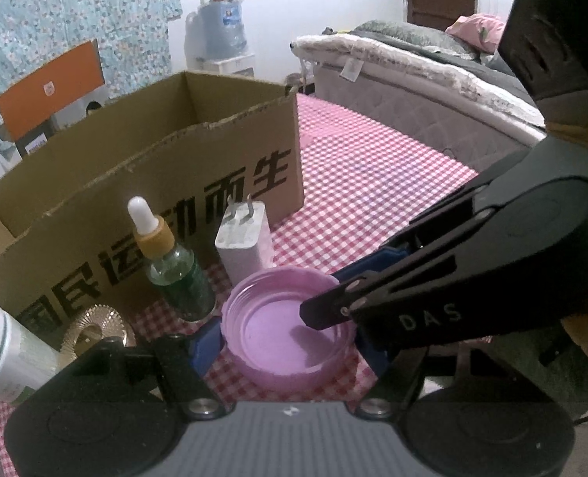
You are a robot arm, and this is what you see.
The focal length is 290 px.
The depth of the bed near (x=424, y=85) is 502 millimeters.
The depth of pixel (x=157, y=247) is 137 millimeters.
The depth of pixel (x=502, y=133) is 415 millimeters.
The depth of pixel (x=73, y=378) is 56 millimeters.
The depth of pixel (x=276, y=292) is 151 millimeters.
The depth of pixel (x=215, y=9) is 1269 millimeters.
